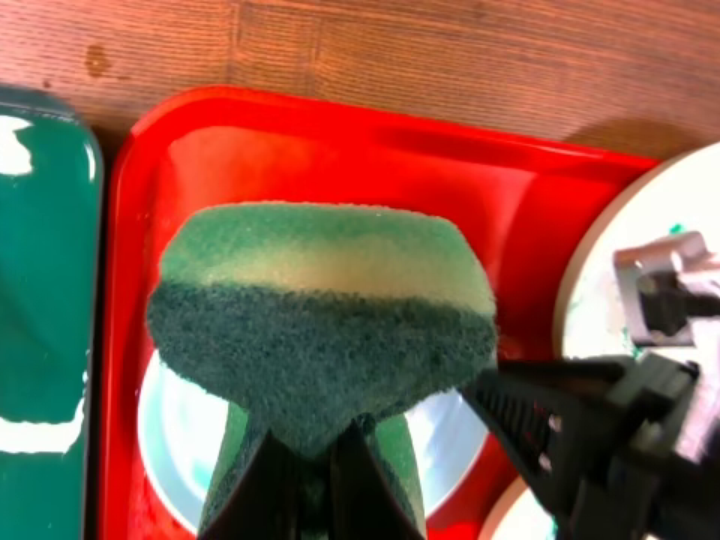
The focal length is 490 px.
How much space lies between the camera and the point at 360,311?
2.89 inches

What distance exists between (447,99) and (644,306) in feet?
0.420

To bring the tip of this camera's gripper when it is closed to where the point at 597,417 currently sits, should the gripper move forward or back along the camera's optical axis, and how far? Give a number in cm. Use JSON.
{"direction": "forward", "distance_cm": 10.4}

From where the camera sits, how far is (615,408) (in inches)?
7.78

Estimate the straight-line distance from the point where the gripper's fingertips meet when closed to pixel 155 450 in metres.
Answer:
0.177

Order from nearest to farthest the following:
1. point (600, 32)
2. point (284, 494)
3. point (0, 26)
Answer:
point (284, 494) < point (0, 26) < point (600, 32)

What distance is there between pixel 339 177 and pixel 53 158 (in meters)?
0.126

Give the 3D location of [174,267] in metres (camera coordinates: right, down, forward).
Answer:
(-0.029, 0.000, 0.075)

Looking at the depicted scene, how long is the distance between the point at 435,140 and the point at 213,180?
0.106 m

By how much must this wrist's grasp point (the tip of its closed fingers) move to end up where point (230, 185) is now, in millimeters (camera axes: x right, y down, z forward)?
(-50, -73, 125)

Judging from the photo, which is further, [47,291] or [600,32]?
[600,32]

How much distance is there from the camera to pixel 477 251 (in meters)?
0.268

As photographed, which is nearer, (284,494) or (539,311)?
(284,494)

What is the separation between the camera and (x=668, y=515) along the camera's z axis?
19.0 centimetres

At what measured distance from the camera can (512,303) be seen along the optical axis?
11.14 inches

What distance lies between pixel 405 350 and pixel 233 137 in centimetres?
16.9

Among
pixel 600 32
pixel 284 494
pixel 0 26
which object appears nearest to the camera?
pixel 284 494

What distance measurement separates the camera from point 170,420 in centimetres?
23.9

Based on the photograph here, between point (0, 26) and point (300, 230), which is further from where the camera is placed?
point (0, 26)

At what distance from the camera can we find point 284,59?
216 mm

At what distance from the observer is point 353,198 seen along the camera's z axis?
0.786 ft

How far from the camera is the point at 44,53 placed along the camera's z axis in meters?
0.187

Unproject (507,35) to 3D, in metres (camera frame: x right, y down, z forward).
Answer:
(0.072, -0.115, 0.245)

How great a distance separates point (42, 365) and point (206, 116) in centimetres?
13.8

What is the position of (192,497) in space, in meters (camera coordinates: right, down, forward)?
(-0.088, 0.120, 0.249)

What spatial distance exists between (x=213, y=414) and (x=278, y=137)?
0.142 meters

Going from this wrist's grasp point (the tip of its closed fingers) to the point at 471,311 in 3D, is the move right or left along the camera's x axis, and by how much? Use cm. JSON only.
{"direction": "right", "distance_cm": 2.7}
